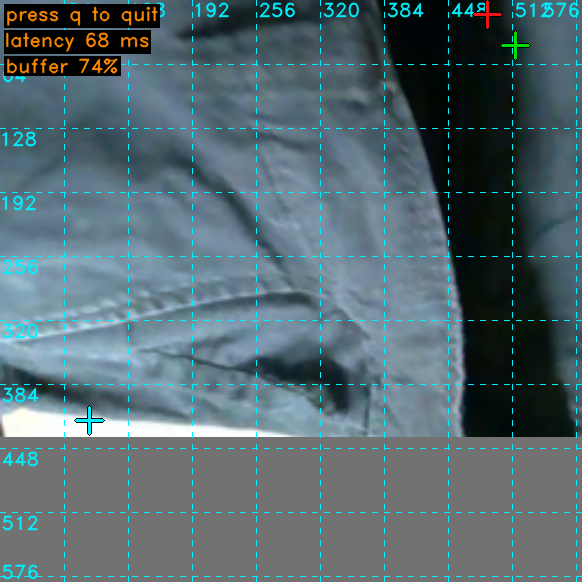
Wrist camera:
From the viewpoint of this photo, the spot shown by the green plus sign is 15.9 centimeters away.
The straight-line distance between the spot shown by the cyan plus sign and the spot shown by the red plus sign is 24.4 centimeters.
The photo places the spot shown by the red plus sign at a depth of 15.7 centimeters.
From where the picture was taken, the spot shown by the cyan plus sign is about 29.3 centimeters away.
